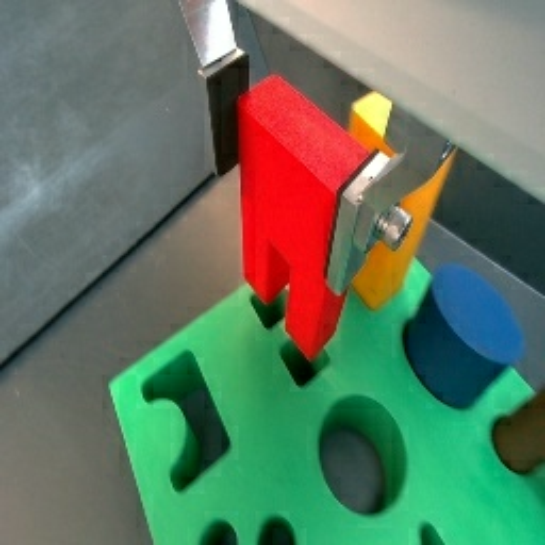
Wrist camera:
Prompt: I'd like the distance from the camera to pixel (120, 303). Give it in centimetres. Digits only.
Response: 31.0

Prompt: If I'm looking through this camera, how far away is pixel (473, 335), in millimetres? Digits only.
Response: 175

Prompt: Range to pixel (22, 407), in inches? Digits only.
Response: 10.6

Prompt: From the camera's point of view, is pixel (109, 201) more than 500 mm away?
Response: No

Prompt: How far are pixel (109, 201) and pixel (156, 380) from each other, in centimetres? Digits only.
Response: 16.4

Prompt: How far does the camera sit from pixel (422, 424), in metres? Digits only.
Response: 0.203

